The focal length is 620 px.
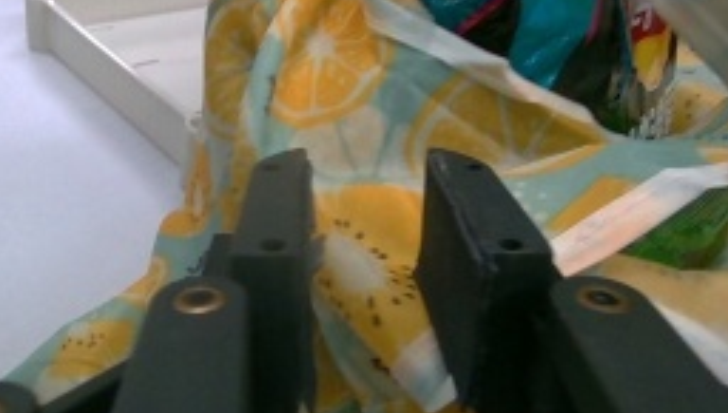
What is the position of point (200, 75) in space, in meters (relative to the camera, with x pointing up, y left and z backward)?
(0.086, 0.108, -0.396)

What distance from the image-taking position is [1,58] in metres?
0.344

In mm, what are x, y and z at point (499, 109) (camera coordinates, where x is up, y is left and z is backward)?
(21, -29, -136)

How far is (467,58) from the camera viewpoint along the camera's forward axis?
132 millimetres

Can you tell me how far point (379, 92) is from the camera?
13.6cm

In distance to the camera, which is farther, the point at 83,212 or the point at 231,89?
the point at 83,212

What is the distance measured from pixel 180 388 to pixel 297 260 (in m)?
0.024

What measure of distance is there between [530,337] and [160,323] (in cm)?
4.5

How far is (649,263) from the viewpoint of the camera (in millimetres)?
113

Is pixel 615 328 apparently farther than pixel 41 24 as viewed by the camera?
No

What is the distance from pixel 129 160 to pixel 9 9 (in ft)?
0.595

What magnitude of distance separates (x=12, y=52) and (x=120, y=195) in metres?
0.148

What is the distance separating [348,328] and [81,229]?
0.205 meters

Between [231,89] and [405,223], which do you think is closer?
[405,223]

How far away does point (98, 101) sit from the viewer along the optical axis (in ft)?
1.104

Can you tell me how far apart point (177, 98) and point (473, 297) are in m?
0.324

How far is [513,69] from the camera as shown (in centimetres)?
13.6

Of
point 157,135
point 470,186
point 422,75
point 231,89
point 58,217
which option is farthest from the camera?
point 157,135

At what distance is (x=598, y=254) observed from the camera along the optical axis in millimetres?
100

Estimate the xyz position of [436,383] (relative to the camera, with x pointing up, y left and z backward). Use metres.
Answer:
(-0.024, -0.010, -0.089)

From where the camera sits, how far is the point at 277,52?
0.142m

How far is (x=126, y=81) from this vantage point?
12.40 inches

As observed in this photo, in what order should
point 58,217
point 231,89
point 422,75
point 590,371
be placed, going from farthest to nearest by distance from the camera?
1. point 58,217
2. point 231,89
3. point 422,75
4. point 590,371
